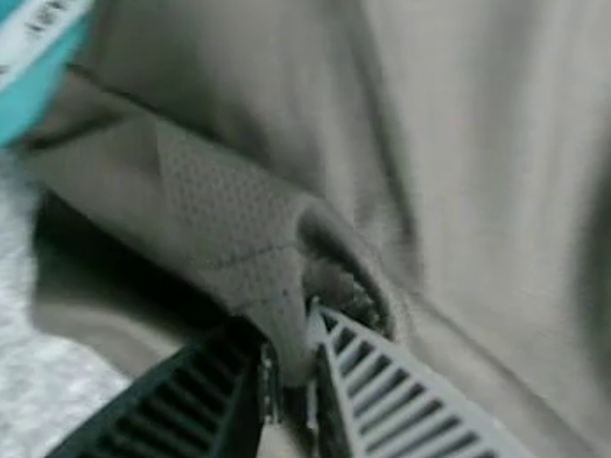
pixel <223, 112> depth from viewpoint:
16 centimetres
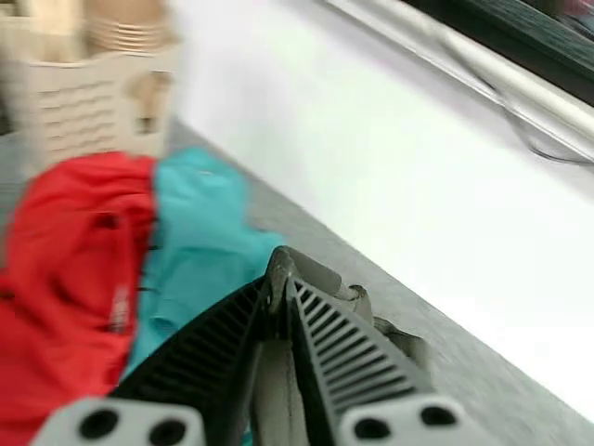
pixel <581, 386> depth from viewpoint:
44 centimetres
